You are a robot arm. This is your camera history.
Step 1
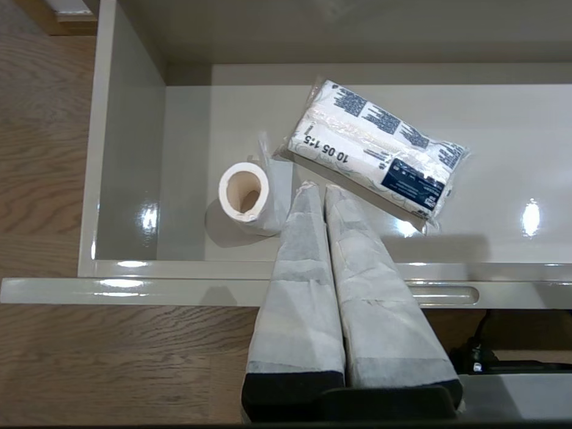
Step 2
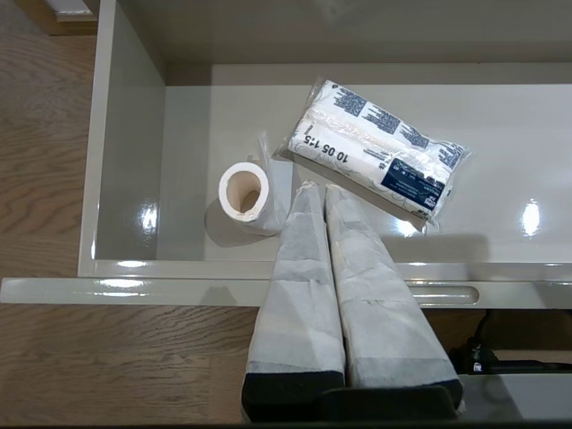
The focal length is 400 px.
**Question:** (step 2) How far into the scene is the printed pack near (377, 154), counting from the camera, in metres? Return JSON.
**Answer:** {"value_m": 0.458}

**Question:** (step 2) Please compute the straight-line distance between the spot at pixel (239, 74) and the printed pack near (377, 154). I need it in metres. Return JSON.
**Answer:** {"value_m": 0.217}

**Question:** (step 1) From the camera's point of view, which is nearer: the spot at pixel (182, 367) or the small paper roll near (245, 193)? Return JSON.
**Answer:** {"value": "small paper roll near (245, 193)"}

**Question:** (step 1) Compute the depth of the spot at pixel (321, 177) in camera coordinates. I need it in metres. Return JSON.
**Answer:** {"value_m": 0.501}

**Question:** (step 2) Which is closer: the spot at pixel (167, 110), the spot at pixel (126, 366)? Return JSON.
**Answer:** {"value": "spot at pixel (167, 110)"}

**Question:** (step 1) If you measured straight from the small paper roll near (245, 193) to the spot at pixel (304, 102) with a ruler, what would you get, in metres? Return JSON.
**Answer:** {"value_m": 0.164}

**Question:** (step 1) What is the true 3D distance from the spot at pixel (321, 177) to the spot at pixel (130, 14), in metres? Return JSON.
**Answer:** {"value_m": 0.274}

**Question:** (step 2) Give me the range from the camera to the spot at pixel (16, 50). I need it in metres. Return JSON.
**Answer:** {"value_m": 0.997}

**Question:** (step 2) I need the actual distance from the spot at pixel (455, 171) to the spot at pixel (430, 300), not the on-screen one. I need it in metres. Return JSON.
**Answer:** {"value_m": 0.241}

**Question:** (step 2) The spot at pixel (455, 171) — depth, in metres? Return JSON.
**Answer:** {"value_m": 0.471}

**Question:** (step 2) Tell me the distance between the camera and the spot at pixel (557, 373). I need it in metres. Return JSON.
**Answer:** {"value_m": 0.589}

